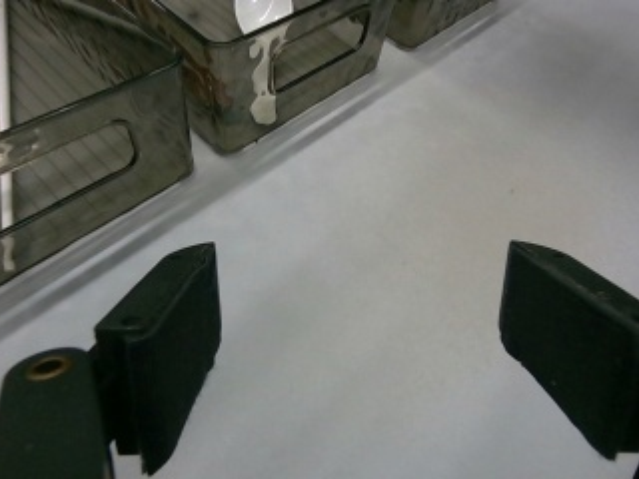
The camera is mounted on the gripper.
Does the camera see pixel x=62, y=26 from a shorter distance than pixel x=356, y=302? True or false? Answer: False.
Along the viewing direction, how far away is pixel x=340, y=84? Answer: About 302 millimetres.
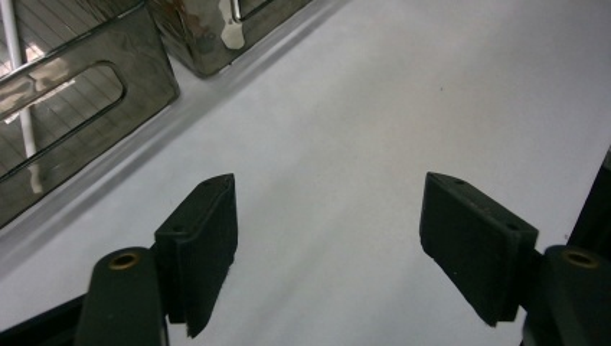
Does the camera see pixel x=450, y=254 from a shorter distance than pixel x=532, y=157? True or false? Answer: True.
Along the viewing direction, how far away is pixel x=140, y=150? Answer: About 204 millimetres.
